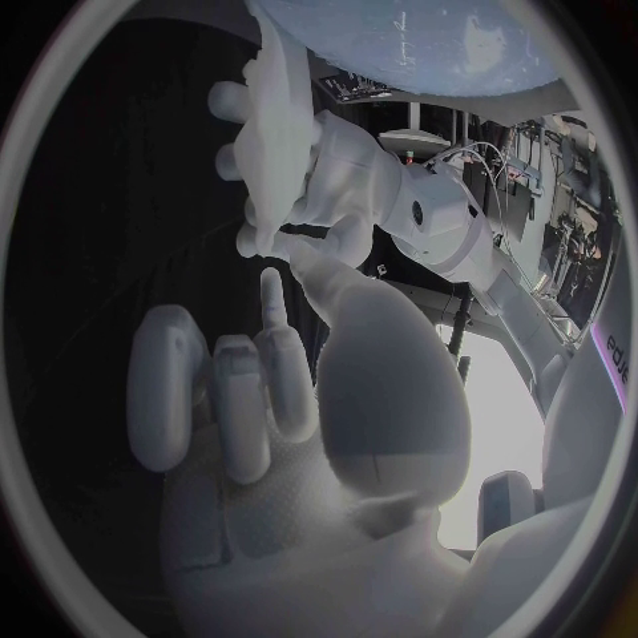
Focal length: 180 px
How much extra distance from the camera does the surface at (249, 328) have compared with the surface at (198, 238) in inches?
12.3 inches
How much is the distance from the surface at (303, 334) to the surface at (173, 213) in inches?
41.9 inches
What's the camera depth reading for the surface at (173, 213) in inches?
14.0 inches
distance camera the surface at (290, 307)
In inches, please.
41.7 inches
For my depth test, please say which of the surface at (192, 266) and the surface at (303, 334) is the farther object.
the surface at (303, 334)
